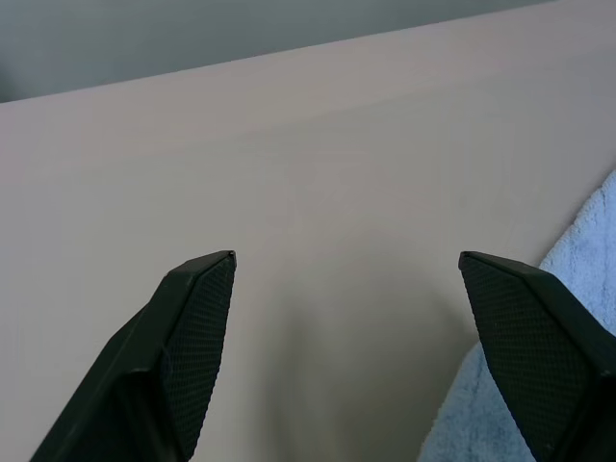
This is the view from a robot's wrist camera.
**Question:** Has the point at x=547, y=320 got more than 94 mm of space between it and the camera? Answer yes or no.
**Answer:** no

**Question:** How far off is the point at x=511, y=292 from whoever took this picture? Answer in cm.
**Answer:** 7.9 cm

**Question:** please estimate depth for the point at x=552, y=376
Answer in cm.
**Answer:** 6.6 cm

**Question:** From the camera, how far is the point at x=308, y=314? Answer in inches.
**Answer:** 6.6 in

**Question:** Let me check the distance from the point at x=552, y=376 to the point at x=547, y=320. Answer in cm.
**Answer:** 1.0 cm

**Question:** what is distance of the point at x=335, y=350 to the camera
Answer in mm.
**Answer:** 157 mm

